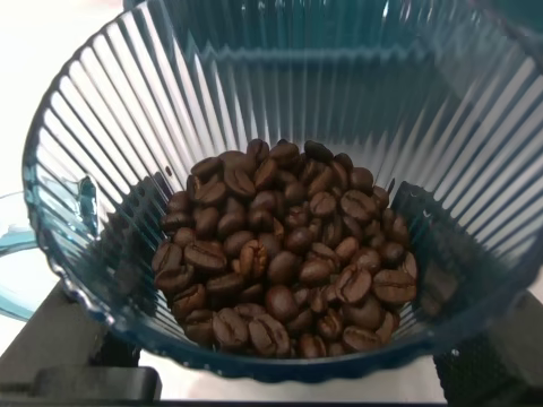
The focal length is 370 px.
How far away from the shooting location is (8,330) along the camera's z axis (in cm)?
16.0

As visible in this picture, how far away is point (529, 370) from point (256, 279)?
65 millimetres

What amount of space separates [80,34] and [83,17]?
0.083ft

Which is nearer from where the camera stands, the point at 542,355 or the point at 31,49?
the point at 542,355

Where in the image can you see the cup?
(231, 102)

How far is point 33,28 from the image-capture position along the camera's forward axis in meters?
0.302

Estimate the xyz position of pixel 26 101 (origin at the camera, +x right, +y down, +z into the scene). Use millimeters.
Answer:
(-173, -72, 249)

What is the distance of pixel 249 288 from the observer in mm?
108

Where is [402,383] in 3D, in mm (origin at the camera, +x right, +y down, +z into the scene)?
(48, 66, 136)

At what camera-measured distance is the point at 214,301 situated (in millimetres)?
107

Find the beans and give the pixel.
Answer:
[282,266]

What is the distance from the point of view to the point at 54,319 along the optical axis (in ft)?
0.238

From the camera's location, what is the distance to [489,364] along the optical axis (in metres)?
0.076

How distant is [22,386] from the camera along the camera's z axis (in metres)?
0.061

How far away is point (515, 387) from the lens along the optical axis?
0.227 ft
